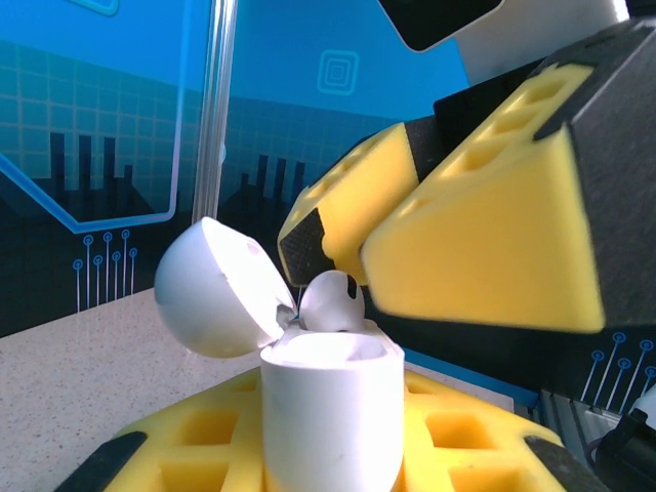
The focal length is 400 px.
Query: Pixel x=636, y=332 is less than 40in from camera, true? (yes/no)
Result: Yes
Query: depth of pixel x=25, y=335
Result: Its depth is about 58.3cm.
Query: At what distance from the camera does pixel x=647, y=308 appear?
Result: Close to 6.9cm.
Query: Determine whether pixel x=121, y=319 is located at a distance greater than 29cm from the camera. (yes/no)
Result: Yes
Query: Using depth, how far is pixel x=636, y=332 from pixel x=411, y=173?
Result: I'd say 67.4cm.
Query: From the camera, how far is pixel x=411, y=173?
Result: Its depth is about 13.4cm.
